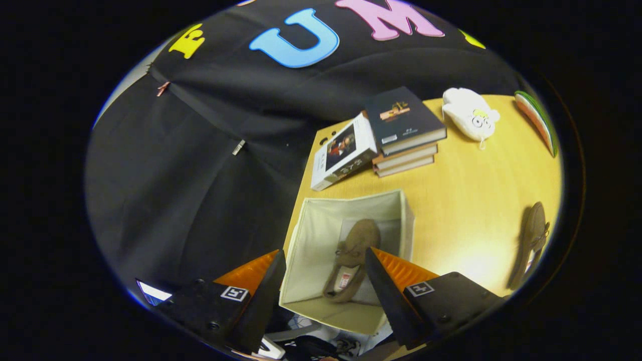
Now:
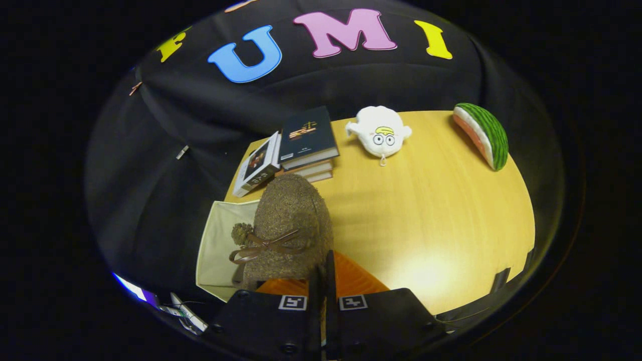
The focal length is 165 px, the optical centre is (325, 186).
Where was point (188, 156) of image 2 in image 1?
[245, 151]
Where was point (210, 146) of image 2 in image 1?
[270, 139]
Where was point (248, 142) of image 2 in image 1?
[313, 131]
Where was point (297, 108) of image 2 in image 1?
[368, 91]
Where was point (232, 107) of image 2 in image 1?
[293, 94]
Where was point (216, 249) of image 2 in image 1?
[307, 257]
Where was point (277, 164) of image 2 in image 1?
[375, 149]
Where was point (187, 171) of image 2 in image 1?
[245, 167]
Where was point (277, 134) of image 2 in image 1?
[361, 117]
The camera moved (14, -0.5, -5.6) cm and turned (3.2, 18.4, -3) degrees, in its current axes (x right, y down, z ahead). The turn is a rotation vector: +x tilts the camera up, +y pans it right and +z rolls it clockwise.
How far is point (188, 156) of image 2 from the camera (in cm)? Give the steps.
In image 1: (245, 151)
Lens distortion: too large to triangulate
Estimated depth ≈ 74.9 cm
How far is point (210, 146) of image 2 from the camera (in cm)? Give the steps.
In image 1: (270, 139)
Lens distortion: too large to triangulate
Estimated depth ≈ 79.4 cm
